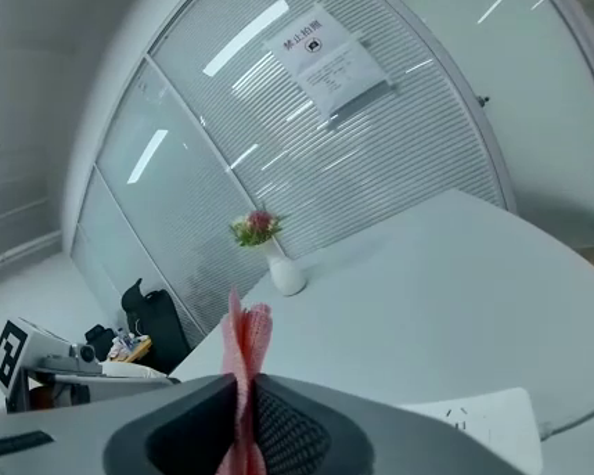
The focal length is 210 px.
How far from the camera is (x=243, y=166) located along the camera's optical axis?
3.668 ft

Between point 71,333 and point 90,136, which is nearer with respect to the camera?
point 90,136

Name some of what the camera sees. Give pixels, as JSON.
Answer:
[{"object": "power strip", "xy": [489, 427]}, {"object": "pink cloth", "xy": [244, 403]}]

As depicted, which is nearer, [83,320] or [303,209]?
[303,209]

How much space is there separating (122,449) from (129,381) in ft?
0.408

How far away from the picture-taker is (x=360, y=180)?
0.984 m

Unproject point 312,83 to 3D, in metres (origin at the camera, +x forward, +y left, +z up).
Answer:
(0.902, -0.098, 0.707)

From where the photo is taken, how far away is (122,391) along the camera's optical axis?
0.093 meters

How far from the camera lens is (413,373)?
0.232 m

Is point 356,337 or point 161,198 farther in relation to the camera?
point 161,198

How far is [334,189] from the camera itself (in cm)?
102.6

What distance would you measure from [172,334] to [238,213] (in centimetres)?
85.4

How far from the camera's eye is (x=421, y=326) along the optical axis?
303 millimetres

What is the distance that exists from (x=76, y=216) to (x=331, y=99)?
3.089 metres

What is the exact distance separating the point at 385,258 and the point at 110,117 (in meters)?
2.122

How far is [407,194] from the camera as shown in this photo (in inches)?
36.88

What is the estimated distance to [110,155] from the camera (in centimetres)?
137.2

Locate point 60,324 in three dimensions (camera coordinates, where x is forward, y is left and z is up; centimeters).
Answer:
(177.5, 367.7, -125.6)
